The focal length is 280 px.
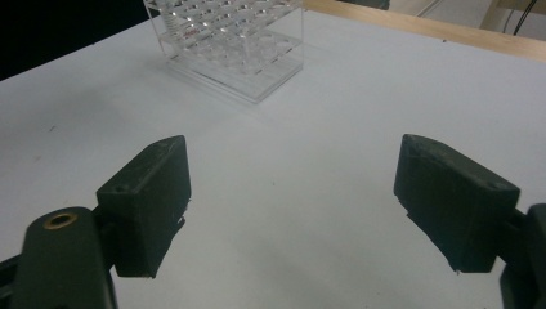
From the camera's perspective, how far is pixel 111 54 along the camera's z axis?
0.377 metres

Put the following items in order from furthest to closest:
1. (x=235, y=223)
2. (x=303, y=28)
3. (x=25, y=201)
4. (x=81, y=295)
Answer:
(x=303, y=28) → (x=25, y=201) → (x=235, y=223) → (x=81, y=295)

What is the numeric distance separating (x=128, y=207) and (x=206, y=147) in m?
0.180

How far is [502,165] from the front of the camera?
0.677 feet

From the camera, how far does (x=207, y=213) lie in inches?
7.85

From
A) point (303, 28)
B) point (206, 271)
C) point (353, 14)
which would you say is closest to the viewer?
point (206, 271)

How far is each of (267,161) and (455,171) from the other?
0.163m

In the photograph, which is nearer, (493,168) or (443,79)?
(493,168)

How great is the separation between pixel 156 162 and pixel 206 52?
0.236 m

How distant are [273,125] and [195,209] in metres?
0.103

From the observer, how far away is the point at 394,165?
21.5 cm

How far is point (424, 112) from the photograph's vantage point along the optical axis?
25.2 cm

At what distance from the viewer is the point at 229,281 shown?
0.166 metres

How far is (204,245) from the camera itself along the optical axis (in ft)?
0.601

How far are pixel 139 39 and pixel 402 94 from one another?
14.26 inches

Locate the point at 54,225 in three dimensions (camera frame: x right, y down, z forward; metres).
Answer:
(-0.050, 0.016, 0.064)

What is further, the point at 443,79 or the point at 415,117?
the point at 443,79

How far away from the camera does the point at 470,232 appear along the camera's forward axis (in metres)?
0.069

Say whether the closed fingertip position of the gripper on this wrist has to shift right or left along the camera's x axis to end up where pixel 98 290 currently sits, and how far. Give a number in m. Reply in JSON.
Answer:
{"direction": "left", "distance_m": 0.039}

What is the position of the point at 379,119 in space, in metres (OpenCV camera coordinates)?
(0.096, -0.032, 0.251)

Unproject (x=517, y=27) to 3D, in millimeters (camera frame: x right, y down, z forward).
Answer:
(976, -507, 1114)

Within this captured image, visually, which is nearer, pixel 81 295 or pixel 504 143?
pixel 81 295

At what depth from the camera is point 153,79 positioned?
0.327 metres

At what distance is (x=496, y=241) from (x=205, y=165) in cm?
19.5

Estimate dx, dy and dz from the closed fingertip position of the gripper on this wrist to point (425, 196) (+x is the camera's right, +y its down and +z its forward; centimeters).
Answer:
(3.7, 0.6, -2.8)

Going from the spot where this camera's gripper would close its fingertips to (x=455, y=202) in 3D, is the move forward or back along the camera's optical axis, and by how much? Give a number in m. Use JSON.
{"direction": "back", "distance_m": 0.039}

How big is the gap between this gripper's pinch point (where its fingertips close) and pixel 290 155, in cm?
11.9
